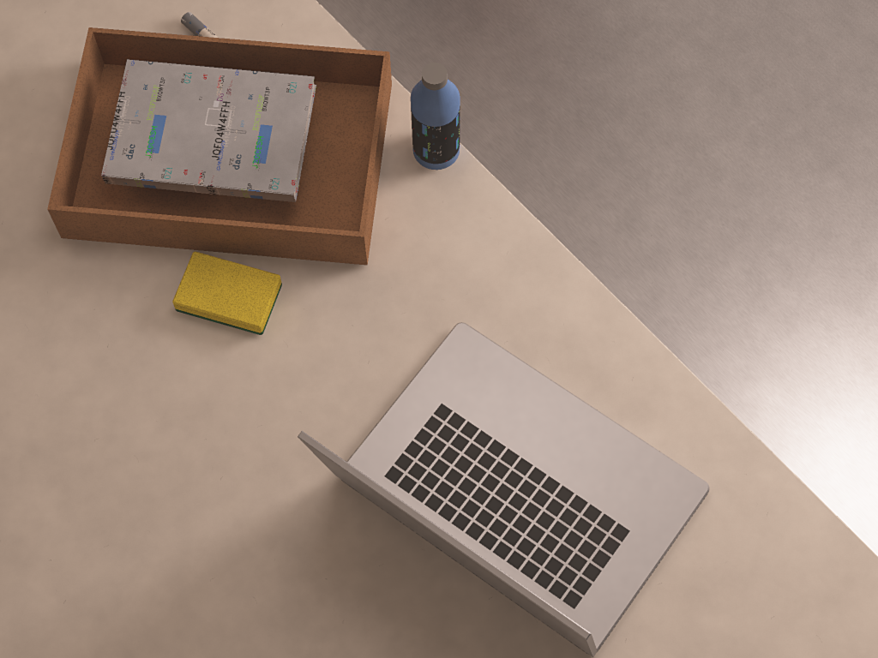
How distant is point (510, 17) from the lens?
10.794 feet

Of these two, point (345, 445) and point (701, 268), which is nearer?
point (345, 445)

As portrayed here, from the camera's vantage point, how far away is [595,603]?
182.0 centimetres

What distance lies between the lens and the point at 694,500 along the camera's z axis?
73.52 inches

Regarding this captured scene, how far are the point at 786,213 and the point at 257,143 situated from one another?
1.41 m

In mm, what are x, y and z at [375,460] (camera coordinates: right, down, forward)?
(-72, 151, 1891)

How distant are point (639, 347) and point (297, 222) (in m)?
0.45

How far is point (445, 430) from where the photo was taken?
1.91m

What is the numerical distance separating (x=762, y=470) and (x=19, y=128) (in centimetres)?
101.7

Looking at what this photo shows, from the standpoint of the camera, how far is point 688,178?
313.5cm

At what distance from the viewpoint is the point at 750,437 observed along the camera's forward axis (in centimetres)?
191.1

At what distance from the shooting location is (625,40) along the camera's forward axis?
326.5 centimetres

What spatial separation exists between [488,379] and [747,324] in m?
1.19

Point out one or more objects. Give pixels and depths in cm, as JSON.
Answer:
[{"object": "sponge", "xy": [227, 293], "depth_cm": 196.7}, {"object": "book", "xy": [210, 130], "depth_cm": 200.5}]

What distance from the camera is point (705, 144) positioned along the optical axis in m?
3.17

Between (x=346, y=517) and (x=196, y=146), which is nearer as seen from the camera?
(x=346, y=517)

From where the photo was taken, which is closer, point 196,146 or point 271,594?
point 271,594

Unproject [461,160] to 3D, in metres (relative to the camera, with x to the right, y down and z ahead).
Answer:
(0.029, -0.211, 2.066)
